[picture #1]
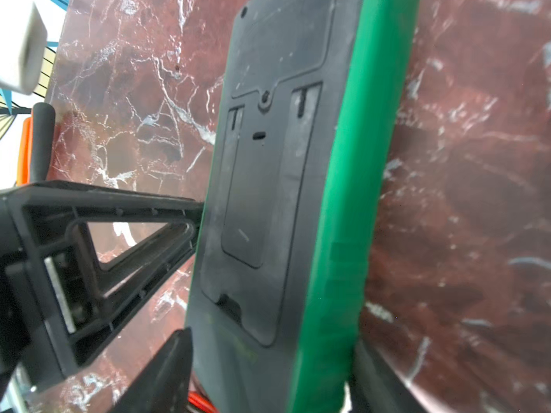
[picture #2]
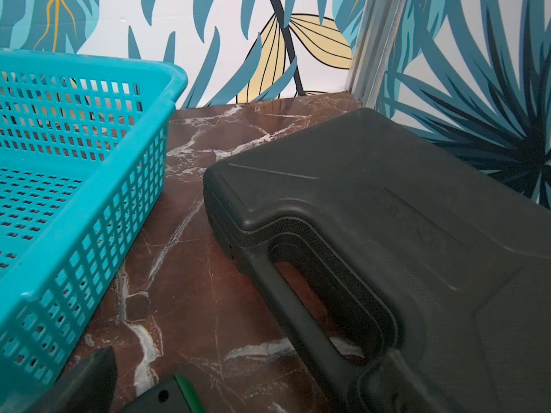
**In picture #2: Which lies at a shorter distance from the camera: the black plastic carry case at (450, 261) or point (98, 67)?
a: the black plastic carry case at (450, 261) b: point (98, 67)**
a

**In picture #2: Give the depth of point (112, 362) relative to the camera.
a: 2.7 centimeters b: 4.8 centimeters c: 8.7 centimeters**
c

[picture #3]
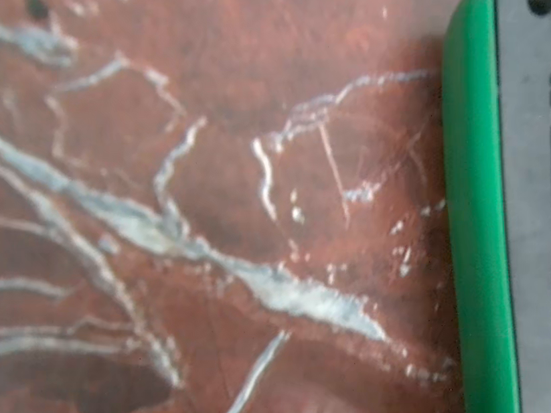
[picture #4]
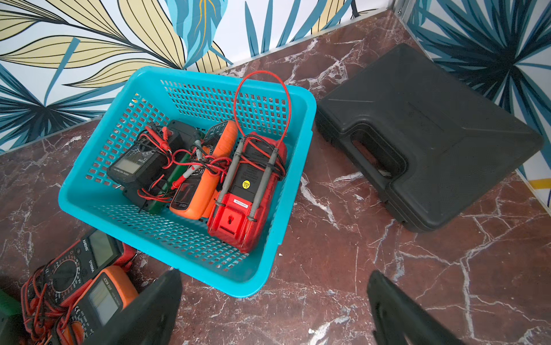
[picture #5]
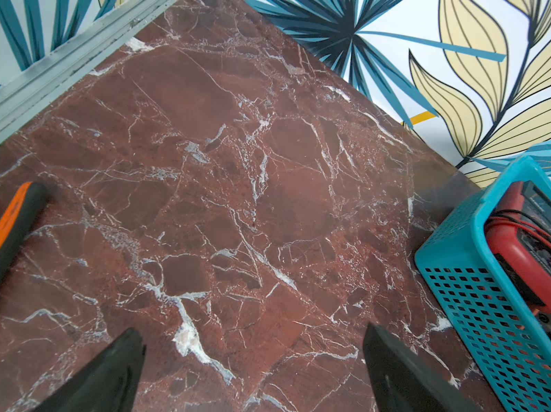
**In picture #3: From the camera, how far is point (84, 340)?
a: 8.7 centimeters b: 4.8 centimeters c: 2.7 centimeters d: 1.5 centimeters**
a

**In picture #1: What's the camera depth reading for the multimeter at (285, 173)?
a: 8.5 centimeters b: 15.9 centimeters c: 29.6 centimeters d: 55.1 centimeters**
a

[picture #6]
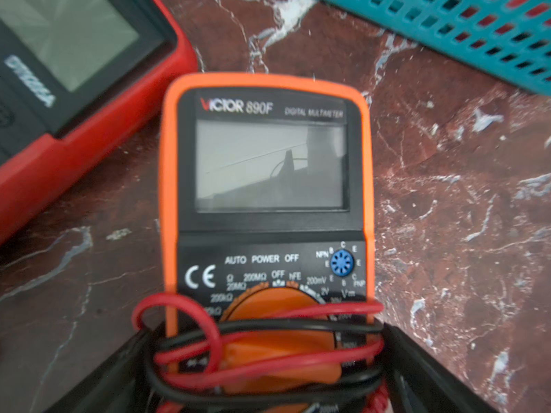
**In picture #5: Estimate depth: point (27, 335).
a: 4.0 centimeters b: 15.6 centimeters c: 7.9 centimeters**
b

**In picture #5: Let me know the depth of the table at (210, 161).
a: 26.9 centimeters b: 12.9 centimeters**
a

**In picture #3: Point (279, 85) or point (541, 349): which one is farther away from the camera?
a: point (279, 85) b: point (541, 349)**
a

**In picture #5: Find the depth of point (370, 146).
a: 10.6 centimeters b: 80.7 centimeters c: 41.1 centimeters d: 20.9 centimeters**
c

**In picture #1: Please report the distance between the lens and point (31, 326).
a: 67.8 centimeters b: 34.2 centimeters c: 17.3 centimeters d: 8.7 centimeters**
d

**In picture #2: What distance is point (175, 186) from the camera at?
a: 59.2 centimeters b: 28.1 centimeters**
b

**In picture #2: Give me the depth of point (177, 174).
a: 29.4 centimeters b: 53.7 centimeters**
a

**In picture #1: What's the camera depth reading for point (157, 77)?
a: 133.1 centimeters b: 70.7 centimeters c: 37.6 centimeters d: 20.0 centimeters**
d

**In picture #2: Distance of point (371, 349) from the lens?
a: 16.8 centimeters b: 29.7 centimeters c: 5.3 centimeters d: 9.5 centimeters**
a

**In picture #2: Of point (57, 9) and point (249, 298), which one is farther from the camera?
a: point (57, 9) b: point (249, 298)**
a

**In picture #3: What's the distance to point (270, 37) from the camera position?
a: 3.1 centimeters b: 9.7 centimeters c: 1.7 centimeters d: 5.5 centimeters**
b

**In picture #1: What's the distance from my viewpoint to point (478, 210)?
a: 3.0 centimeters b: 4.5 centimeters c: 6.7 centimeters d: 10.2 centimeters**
d

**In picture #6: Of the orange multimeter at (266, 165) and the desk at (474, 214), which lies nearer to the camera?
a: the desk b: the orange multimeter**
b

